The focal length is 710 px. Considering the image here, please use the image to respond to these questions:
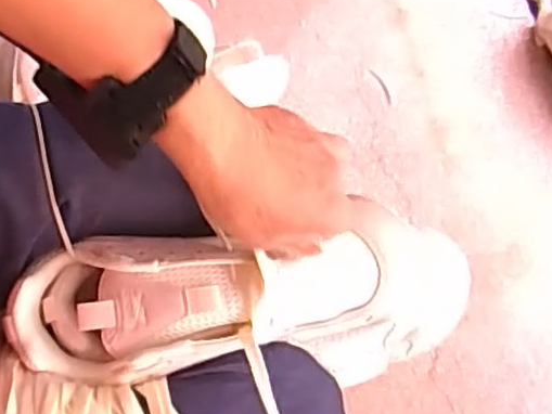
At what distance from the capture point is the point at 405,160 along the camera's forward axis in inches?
39.36

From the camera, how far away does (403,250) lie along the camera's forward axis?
46.5 centimetres

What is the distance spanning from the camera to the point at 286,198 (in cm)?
35.3

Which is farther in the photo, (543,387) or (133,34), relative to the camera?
(543,387)

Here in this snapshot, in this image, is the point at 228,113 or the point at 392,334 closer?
the point at 228,113

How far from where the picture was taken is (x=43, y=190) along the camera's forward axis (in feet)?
1.370

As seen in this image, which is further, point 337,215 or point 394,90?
point 394,90

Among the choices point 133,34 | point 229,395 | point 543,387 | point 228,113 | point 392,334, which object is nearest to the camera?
point 133,34

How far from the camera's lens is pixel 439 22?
1001 mm

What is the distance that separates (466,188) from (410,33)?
0.713 feet

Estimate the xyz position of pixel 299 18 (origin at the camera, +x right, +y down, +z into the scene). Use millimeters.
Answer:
(30, -264, 1006)

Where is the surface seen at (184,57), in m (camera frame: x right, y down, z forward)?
(-0.039, -0.064, 0.300)

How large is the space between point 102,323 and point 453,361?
0.600m

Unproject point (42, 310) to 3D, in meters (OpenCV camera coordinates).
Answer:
(-0.153, 0.069, 0.454)

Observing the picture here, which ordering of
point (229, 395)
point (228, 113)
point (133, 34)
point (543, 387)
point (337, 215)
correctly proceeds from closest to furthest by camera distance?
1. point (133, 34)
2. point (228, 113)
3. point (337, 215)
4. point (229, 395)
5. point (543, 387)

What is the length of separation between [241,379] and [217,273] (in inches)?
2.73

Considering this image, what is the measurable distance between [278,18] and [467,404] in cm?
54.4

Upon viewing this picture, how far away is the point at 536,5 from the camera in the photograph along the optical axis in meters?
1.080

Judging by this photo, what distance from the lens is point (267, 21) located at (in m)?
1.012

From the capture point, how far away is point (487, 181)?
1.001m

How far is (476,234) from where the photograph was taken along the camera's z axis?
38.82 inches

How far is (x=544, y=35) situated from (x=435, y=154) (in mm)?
213

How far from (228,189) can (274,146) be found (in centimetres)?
3.5
